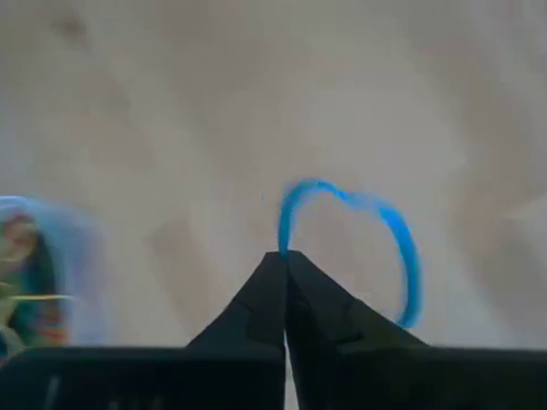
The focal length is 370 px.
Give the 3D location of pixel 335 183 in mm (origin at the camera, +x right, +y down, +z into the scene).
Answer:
(50, -17, 309)

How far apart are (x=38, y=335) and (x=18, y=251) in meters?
0.083

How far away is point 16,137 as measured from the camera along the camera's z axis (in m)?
0.339

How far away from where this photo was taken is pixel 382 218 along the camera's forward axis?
0.305m

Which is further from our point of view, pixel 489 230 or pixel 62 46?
pixel 62 46

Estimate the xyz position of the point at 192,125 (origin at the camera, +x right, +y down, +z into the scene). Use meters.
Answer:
(-0.072, -0.070, 0.321)

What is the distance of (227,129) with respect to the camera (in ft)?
1.043

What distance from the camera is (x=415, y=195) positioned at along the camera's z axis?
0.302 m

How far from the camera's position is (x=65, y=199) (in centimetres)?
33.3

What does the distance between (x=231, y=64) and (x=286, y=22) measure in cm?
5.7

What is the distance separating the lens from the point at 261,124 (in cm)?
31.5

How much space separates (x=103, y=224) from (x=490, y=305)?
33.1cm

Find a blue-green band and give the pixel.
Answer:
[381,246]

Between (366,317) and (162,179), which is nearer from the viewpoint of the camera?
(366,317)

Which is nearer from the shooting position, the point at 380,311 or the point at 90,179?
the point at 380,311

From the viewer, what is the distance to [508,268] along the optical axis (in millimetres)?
296

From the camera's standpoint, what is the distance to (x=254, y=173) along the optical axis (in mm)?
316

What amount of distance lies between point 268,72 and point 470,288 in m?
0.237
